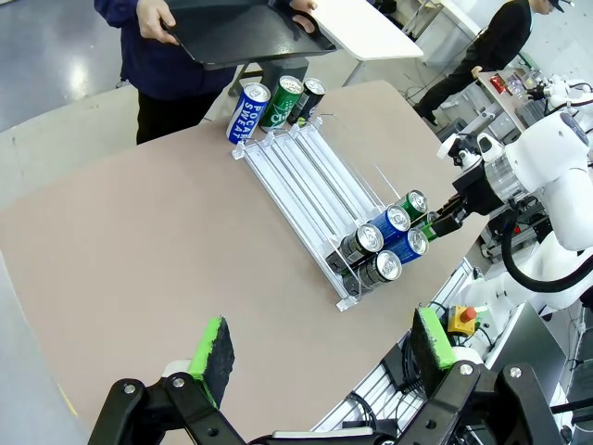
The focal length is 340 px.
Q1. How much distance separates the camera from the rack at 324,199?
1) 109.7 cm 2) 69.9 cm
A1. 2) 69.9 cm

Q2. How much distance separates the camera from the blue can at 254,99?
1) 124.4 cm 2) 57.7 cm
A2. 2) 57.7 cm

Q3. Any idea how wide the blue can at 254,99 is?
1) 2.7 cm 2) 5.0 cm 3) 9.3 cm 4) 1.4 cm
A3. 2) 5.0 cm

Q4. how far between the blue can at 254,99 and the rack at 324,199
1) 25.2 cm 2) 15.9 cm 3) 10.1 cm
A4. 1) 25.2 cm

